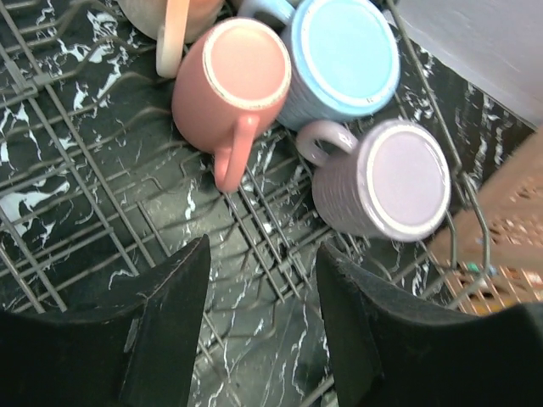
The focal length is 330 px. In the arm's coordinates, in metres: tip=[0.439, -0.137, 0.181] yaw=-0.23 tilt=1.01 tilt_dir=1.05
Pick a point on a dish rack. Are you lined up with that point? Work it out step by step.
Dish rack: pixel (86, 144)
Going straight down, the gripper lands at: (190, 240)
Offset right in the picture: about -0.086 m
Offset up in the picture: about 0.077 m
Picture right, in the arm's axes = (cos(yaw), sin(yaw)) = (cos(-0.23), sin(-0.23)) = (0.974, -0.228)
Picture up, in the arm's axes = (-sin(yaw), cos(yaw)) = (0.228, 0.974)
Move = offset right * picture right + offset up * picture up = -0.086 * (0.974, -0.228) + 0.077 * (0.228, 0.974) = (-0.066, 0.095) m
Goal = tip + move = (0.439, -0.137) + (-0.066, 0.095) = (0.373, -0.042) m
Distance to move = sqrt((-0.066)^2 + 0.095^2) = 0.116 m
Lined up (within 0.02 m)? 0.116 >= 0.02, so no
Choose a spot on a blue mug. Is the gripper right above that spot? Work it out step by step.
Blue mug: pixel (340, 55)
Going straight down, the gripper lands at: (190, 240)
Offset right in the picture: about 0.092 m
Offset up in the picture: about 0.142 m
Picture right, in the arm's axes = (cos(yaw), sin(yaw)) = (cos(-0.23), sin(-0.23)) = (0.974, -0.228)
Picture up, in the arm's axes = (-sin(yaw), cos(yaw)) = (0.228, 0.974)
Move = offset right * picture right + offset up * picture up = 0.092 * (0.974, -0.228) + 0.142 * (0.228, 0.974) = (0.122, 0.117) m
Goal = tip + move = (0.439, -0.137) + (0.122, 0.117) = (0.561, -0.020) m
Distance to move = sqrt(0.122^2 + 0.117^2) = 0.169 m
Lined up (within 0.02 m)? 0.169 >= 0.02, so no
